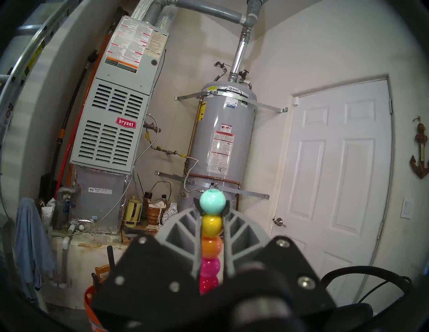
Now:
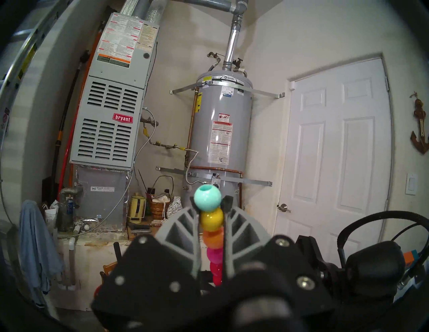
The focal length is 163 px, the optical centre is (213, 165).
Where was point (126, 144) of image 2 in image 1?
[127, 148]
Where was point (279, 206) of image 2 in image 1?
[274, 220]
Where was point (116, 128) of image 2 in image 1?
[118, 132]
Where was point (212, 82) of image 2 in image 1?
[217, 92]
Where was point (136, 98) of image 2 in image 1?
[141, 103]
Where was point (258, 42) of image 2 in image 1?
[265, 55]
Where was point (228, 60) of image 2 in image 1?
[234, 71]
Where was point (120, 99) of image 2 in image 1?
[125, 104]
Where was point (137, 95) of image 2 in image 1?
[142, 101]
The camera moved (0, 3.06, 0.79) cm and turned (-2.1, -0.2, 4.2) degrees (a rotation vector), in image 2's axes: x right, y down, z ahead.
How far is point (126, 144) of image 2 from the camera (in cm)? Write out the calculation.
In image 1: (127, 148)
Lens distortion: small
Corrected for the turn = (127, 148) rotated by (2.1, 0.2, -4.2) degrees = (126, 148)
Disparity in y = 148 − 144 = 4 px, too small to triangulate
Depth ≈ 94.4 cm
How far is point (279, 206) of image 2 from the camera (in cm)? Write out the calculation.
In image 1: (274, 220)
Lens distortion: small
Corrected for the turn = (274, 220) rotated by (2.1, 0.2, -4.2) degrees = (278, 209)
Disparity in y = 209 − 206 = 3 px, too small to triangulate
Depth ≈ 140.6 cm
